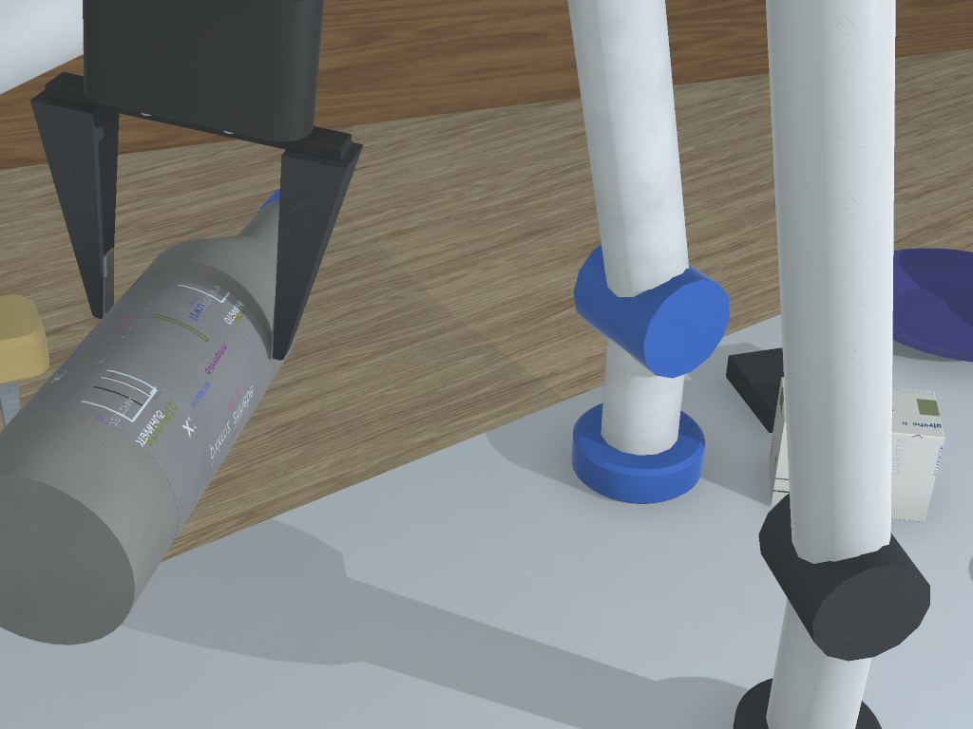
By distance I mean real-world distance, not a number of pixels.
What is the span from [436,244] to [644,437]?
1905mm

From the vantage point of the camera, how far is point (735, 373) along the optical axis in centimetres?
121.0

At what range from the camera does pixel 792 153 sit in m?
0.60

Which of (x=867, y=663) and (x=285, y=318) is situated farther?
(x=867, y=663)

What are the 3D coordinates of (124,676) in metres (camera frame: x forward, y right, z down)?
(0.912, -0.247, 0.213)

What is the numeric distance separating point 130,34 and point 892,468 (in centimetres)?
72.5

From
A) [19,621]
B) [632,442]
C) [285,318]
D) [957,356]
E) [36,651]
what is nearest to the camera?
[19,621]

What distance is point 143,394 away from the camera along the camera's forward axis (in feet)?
1.65

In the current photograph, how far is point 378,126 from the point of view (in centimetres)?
347.7

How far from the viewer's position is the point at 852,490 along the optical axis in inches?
27.47

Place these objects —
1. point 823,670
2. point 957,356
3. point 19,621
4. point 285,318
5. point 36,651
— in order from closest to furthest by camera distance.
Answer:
point 19,621 < point 285,318 < point 823,670 < point 36,651 < point 957,356

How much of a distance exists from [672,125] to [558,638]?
36.8cm

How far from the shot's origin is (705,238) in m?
2.96

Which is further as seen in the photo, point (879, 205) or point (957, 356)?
point (957, 356)

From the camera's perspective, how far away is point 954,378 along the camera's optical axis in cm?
123.7

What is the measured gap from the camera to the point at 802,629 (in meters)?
0.77

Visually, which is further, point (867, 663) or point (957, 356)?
point (957, 356)

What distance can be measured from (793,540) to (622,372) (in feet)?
1.01

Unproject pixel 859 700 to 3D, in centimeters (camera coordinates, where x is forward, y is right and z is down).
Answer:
(80.0, 22.3, 20.2)

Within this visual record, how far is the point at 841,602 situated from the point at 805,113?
0.929 ft

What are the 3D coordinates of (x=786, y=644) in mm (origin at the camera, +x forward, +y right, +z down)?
(789, 177, 165)

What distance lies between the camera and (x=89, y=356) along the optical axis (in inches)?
20.48

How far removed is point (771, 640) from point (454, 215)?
218.1 centimetres
